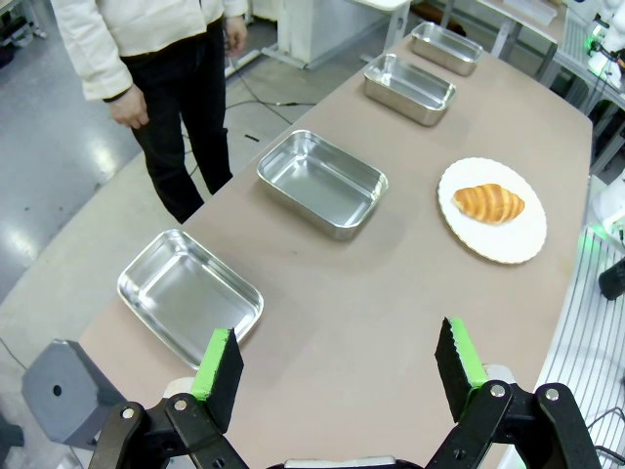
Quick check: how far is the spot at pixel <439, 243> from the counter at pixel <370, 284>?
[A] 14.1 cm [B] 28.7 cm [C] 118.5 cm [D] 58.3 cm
A
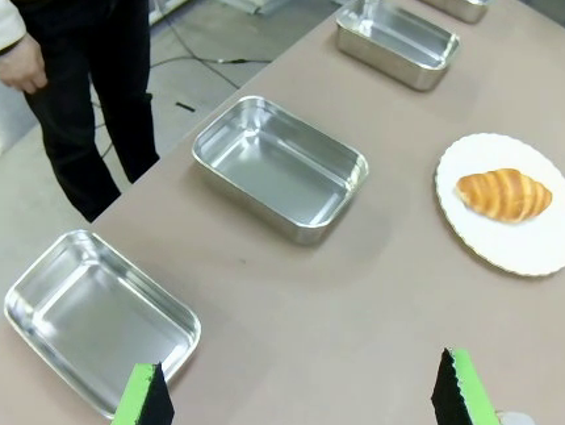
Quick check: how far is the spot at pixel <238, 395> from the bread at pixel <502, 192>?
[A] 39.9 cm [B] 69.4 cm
A
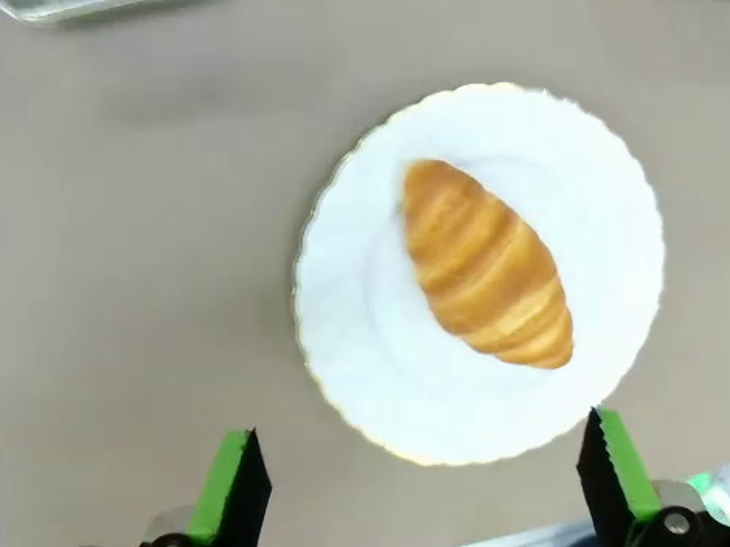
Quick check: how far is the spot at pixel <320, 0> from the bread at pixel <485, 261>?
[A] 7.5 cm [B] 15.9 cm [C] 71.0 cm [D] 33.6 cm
B
